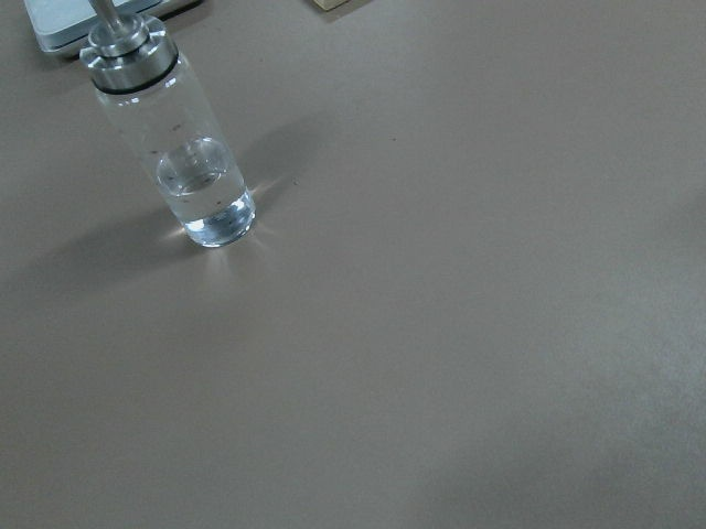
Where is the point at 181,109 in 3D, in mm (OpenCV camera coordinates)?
(-107, -95, 316)

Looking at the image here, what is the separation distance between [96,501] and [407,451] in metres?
0.20

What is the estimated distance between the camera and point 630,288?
0.35 metres

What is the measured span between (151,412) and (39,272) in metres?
0.17

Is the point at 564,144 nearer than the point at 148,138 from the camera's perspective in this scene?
No

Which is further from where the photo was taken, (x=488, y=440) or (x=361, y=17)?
(x=361, y=17)

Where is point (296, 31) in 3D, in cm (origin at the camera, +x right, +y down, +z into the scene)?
(-6.2, -24.9, 54.8)

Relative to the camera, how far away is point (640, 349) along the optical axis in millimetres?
324

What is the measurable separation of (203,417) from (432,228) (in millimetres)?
213

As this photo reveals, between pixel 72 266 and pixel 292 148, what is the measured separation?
0.690ft

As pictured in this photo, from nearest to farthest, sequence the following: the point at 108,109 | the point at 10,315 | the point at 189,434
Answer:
the point at 108,109 → the point at 189,434 → the point at 10,315

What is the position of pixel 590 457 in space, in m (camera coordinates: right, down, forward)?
(0.137, 0.113, 0.295)

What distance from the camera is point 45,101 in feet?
1.78

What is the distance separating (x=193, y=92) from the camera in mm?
322

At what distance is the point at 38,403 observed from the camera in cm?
36.0

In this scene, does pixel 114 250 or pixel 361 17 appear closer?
pixel 114 250

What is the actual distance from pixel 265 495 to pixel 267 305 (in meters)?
0.13

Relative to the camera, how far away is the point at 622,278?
1.150ft

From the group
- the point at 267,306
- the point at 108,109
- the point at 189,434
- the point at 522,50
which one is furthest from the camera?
the point at 522,50

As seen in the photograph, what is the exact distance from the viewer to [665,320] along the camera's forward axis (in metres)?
0.33

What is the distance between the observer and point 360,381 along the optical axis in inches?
13.31

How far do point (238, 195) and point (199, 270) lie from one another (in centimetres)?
6.7

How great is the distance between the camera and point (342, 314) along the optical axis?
365mm
